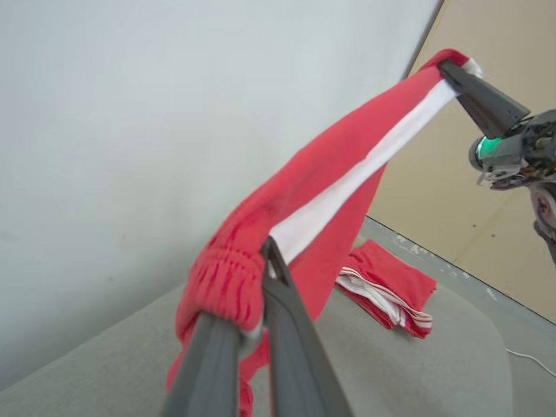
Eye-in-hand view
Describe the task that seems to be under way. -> Two grippers are holding up a red and white piece of fabric, apparently to fold or spread it.
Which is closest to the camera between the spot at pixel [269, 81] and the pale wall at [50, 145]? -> The pale wall at [50, 145].
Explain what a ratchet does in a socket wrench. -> It lets the handle swing back freely while turning the fastener in only one direction.
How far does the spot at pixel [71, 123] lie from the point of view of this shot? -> 0.295 m.
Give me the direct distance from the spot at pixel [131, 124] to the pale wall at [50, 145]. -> 0.098 m.
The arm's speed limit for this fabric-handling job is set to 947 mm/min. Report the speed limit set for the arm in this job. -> The speed limit is 947 mm/min.
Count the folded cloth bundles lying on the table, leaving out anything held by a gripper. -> One bundle
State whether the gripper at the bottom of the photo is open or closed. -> It is closed on the fabric.
